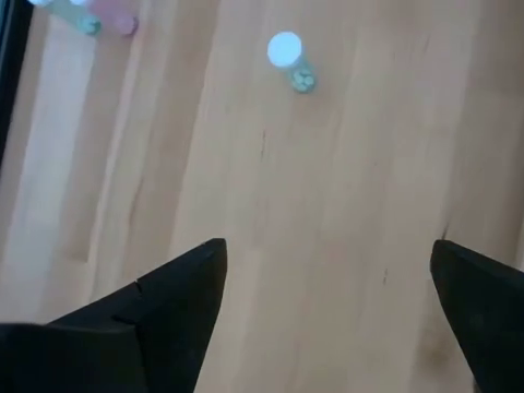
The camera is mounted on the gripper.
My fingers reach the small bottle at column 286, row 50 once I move 1.8 centimetres left, 7.0 centimetres up and 18.6 centimetres forward.
